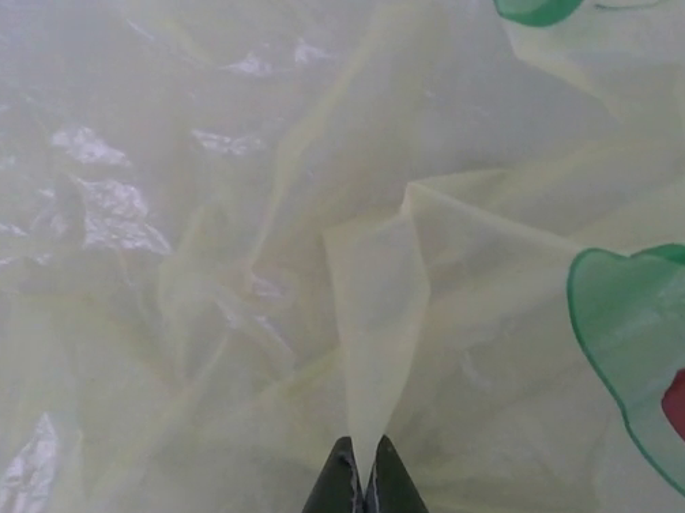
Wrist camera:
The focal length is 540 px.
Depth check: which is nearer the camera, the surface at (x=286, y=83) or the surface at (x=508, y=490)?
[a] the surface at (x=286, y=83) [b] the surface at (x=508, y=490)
[b] the surface at (x=508, y=490)
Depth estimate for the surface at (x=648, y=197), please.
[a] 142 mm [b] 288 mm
[a] 142 mm
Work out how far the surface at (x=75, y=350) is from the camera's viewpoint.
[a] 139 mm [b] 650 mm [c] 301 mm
[a] 139 mm
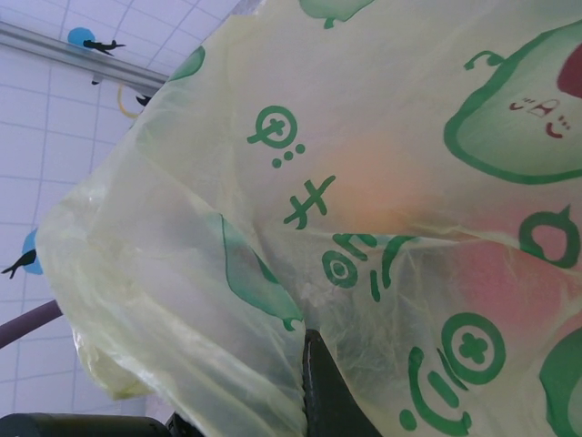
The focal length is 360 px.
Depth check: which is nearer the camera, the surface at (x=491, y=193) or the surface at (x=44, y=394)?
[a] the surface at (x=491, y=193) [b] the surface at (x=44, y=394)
[a] the surface at (x=491, y=193)
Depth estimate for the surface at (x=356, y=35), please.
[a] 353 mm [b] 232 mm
[b] 232 mm
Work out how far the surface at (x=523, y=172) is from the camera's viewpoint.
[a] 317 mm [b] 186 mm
[b] 186 mm
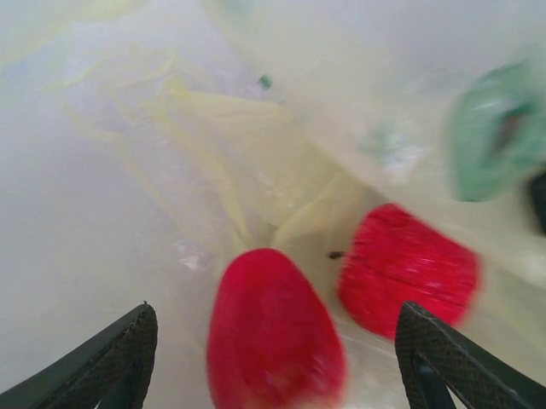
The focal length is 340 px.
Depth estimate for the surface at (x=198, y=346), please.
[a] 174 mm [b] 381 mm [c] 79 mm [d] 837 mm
[a] 174 mm
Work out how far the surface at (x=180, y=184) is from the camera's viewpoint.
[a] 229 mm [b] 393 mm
[a] 229 mm
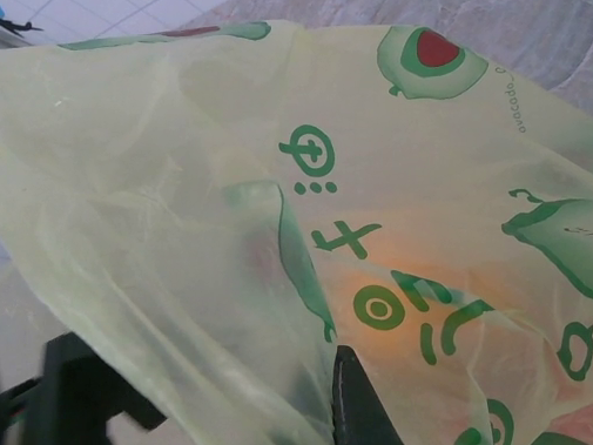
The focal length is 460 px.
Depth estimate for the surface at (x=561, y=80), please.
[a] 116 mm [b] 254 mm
[b] 254 mm
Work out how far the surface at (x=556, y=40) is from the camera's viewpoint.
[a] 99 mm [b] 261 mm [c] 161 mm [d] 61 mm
[b] 261 mm
